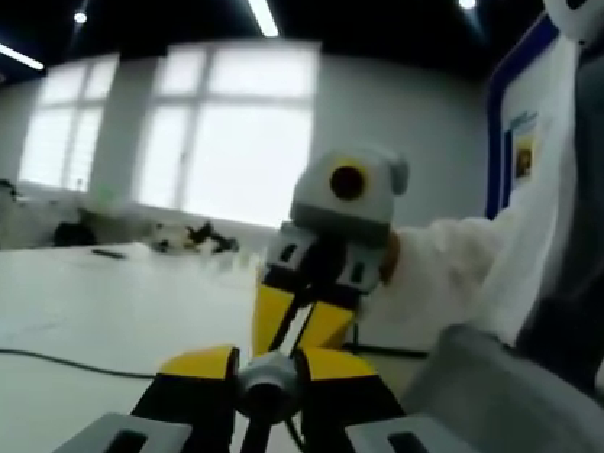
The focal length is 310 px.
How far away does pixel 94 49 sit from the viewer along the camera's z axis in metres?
2.60

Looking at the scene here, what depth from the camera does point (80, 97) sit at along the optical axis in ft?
8.65

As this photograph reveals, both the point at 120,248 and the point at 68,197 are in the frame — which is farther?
the point at 68,197

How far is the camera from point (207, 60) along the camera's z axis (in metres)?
2.53

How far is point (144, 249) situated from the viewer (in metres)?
1.49

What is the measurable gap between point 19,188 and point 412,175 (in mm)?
4606

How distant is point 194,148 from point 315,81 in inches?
48.43

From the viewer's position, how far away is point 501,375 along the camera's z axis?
0.635 ft

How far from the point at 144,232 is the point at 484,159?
3085 millimetres

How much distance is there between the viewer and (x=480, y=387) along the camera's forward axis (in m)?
0.21

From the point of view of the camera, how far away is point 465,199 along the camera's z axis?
2.39 meters

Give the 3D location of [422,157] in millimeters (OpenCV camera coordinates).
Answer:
(1030, -570, 2411)

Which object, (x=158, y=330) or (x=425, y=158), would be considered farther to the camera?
(x=425, y=158)

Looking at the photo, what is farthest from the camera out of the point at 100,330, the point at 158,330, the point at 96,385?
the point at 158,330

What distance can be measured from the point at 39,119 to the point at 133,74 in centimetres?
162.3

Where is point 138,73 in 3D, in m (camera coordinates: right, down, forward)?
(-1.685, -1.613, 2.584)

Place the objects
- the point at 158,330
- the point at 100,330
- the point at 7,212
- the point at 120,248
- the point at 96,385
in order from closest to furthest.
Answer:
the point at 96,385 → the point at 100,330 → the point at 158,330 → the point at 120,248 → the point at 7,212

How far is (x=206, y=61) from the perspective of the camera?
2.53m

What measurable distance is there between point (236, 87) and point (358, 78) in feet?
3.60

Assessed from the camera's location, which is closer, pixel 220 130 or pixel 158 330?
pixel 158 330

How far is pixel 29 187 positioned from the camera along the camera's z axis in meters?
2.70

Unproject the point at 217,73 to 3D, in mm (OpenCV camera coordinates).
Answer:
(-760, -1438, 2531)

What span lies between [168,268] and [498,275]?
1251 millimetres
